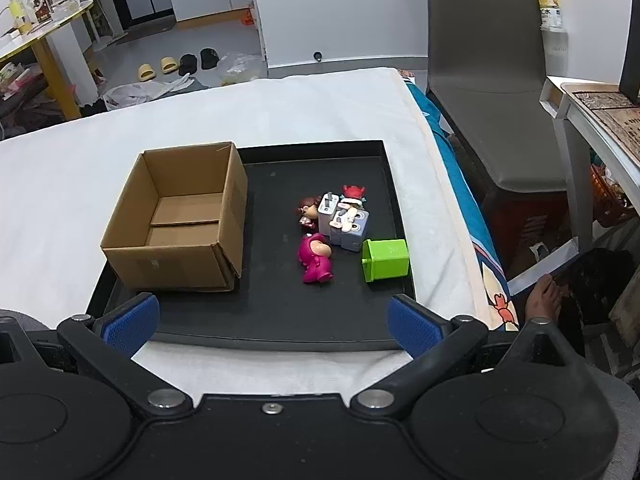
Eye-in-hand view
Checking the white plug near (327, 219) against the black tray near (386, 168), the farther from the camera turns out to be the black tray.
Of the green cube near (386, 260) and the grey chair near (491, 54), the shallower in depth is the green cube.
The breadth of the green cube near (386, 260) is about 57 millimetres.
